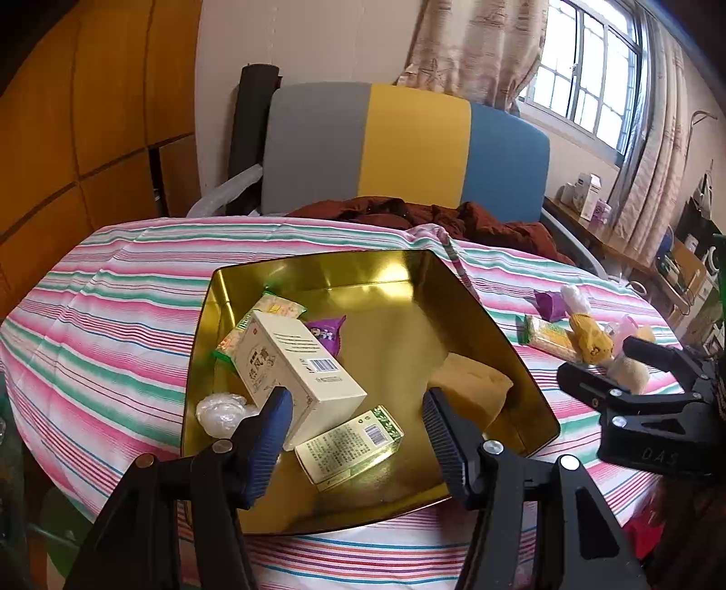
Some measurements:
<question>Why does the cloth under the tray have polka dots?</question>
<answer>It has stripes, not polka dots.</answer>
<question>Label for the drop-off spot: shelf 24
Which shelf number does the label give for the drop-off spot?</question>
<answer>Shelf 24</answer>
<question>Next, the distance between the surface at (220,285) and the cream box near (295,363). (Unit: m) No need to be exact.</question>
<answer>0.18 m</answer>
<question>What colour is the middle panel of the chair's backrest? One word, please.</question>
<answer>Yellow</answer>
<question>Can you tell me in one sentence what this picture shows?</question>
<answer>Black gripper fingers reach over a shiny gold tray holding boxes and wrapped items on a striped cloth, with a chair and a window behind.</answer>
